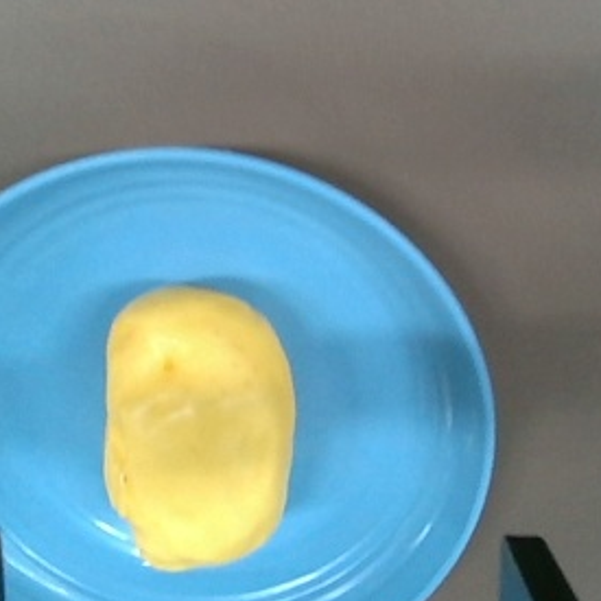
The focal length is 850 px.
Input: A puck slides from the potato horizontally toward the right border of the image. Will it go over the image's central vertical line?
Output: Yes.
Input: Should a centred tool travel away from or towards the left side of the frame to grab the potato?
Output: Towards.
